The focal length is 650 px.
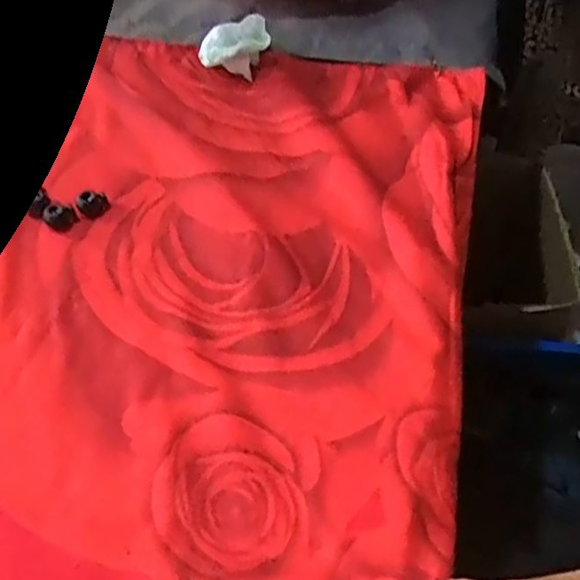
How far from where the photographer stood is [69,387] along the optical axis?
33.6 cm

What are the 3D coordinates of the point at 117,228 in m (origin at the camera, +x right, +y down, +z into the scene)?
(-0.109, -0.039, 0.411)

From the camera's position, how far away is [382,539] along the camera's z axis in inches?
11.15

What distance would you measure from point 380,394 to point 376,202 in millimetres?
133

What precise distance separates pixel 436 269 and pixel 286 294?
3.41 inches

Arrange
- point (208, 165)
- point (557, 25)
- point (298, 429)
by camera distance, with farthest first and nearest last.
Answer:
point (557, 25), point (208, 165), point (298, 429)

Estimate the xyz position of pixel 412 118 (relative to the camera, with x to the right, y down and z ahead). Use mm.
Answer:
(89, -124, 473)

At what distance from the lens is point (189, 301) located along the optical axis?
37.0 cm

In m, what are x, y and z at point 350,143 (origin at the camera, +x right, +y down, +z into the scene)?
(0.042, -0.102, 0.455)

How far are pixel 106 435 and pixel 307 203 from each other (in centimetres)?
18.8

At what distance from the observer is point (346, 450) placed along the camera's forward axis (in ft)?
1.016

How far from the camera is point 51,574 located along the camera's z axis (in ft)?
0.926

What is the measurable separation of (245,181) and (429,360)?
173 mm

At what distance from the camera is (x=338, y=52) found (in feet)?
1.790

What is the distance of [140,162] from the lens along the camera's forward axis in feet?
1.486

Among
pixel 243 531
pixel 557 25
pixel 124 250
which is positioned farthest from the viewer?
pixel 557 25

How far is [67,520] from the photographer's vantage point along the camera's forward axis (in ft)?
0.966

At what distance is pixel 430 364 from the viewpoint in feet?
1.114

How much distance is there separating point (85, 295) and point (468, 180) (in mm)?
255

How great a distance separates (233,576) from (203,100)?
1.133ft

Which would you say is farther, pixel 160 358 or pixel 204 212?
pixel 204 212

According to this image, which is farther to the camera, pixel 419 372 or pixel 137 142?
pixel 137 142
